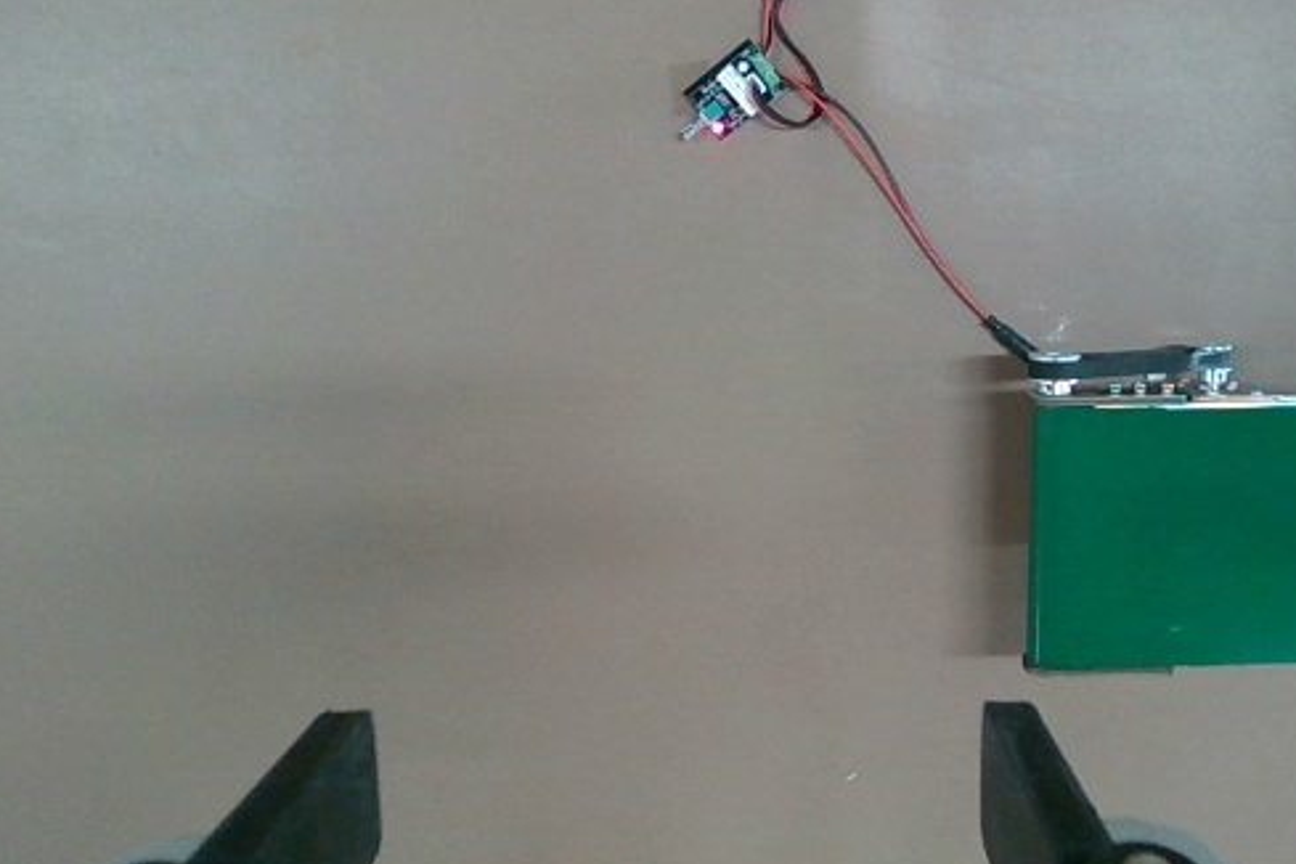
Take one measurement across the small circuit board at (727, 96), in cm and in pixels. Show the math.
Actual span ≈ 6.5 cm
Edges: (682, 134), (770, 62)
Span in pixels = √((770 − 682)² + (134 − 62)²) = 114 px
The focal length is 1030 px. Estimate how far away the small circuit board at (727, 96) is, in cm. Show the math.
Depth = focal length × actual span / span in pixels = 1030 × 6.5 / 114 = 58.7 cm
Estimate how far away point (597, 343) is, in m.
0.616
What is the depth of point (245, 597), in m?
0.633
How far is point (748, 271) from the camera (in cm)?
61.1
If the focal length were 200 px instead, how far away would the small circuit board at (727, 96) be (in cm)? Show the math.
Depth = focal length × actual span / span in pixels = 200 × 6.5 / 114 = 11.4 cm
